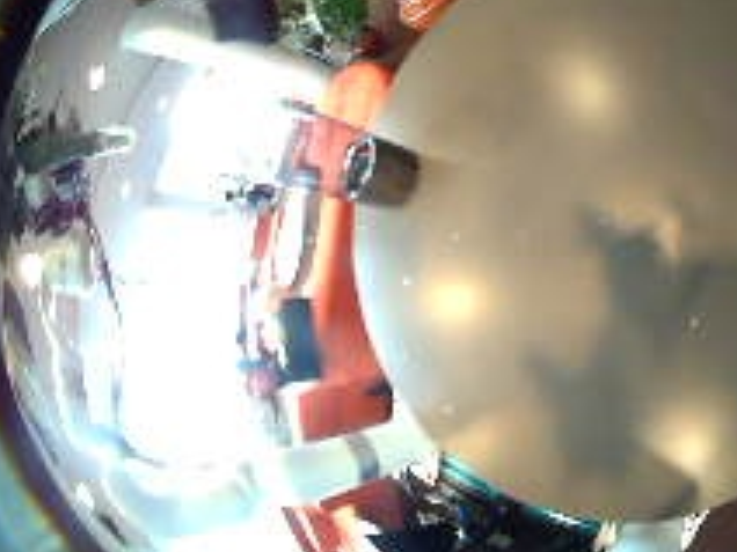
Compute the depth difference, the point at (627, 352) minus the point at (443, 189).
-21.3 cm

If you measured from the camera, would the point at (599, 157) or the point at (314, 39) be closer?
the point at (599, 157)

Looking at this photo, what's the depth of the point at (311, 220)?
205.0 cm

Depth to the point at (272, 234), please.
304.5 cm

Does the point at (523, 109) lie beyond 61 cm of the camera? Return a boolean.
false

